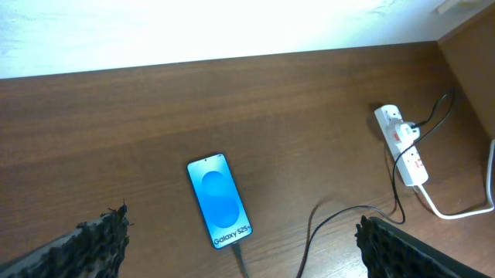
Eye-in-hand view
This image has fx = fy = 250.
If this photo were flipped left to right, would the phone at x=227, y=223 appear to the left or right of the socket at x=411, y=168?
Right.
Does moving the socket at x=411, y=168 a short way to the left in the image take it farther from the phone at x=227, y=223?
No.
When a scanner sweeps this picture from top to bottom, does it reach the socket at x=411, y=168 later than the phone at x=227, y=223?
No.
